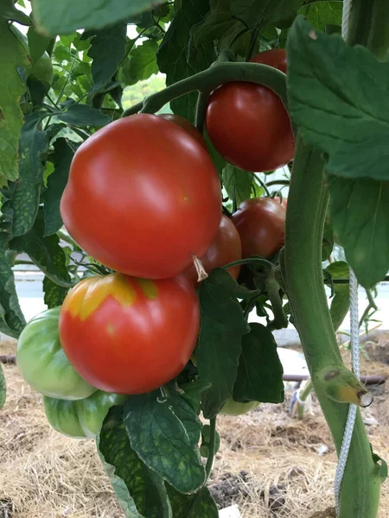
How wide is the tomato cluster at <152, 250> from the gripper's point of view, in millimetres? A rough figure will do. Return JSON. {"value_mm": 160}
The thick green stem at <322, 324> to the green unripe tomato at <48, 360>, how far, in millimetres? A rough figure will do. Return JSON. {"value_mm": 190}
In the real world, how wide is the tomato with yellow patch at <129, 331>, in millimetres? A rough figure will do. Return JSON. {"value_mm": 78}
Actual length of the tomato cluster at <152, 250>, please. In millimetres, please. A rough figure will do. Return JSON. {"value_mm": 243}
